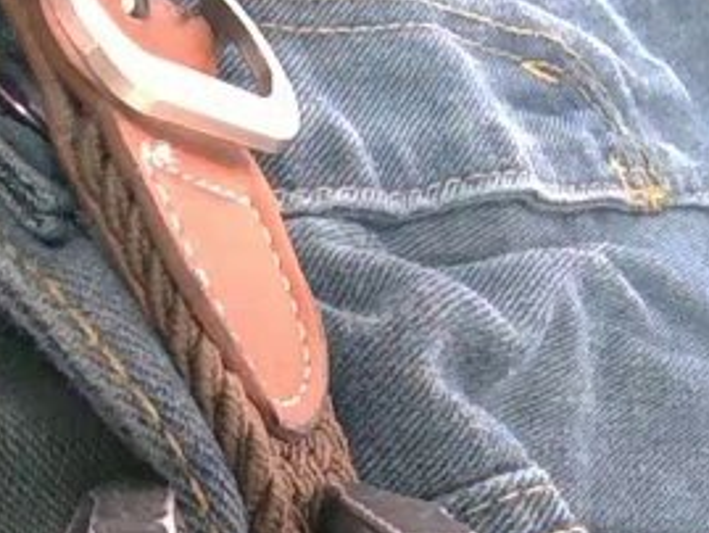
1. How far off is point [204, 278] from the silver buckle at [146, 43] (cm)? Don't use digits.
three centimetres
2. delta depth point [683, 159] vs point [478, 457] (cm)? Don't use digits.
eleven centimetres
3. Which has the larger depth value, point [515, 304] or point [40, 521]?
point [515, 304]
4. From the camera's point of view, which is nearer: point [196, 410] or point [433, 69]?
point [196, 410]
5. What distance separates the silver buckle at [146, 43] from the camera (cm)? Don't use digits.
eleven centimetres
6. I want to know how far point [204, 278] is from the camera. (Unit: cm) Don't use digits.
ten centimetres
